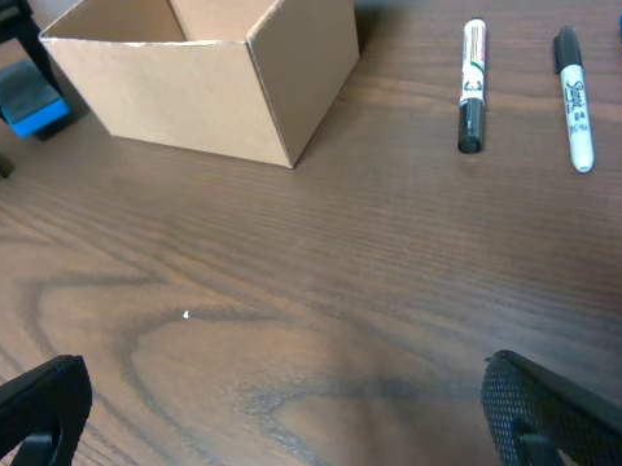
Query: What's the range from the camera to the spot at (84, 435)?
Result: 214mm.
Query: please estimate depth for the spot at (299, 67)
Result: 279mm.
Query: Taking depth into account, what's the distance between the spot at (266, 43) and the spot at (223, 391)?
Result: 194mm.
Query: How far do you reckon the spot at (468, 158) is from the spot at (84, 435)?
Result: 274mm.
